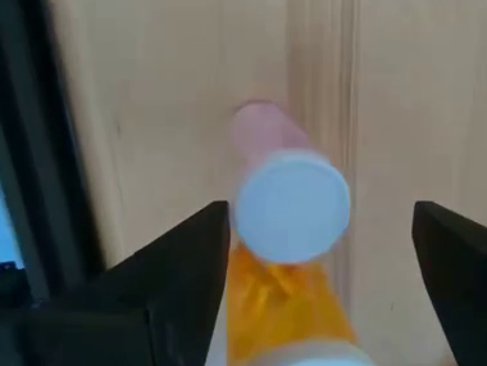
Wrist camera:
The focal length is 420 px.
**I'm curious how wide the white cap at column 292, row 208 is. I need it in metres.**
0.026 m

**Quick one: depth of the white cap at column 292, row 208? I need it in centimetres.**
9.2 cm

